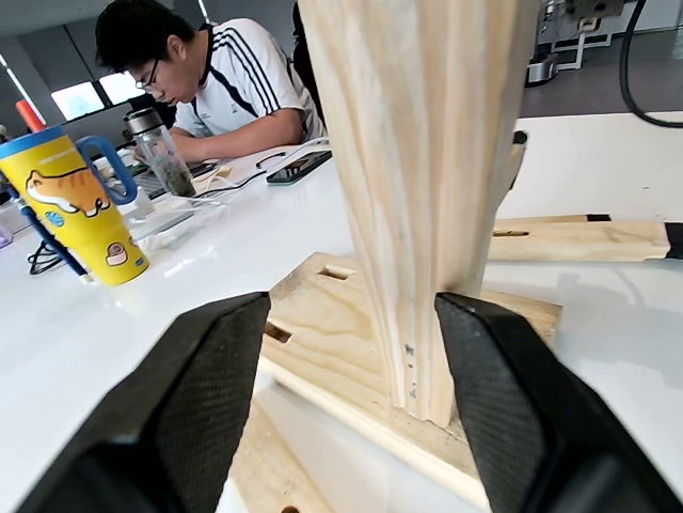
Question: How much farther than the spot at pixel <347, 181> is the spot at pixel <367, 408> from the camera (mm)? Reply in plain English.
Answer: 89 mm, approximately.

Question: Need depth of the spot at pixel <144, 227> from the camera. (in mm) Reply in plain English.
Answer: Looks like 576 mm.

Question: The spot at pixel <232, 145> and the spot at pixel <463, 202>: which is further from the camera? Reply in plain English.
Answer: My answer is the spot at pixel <232, 145>.

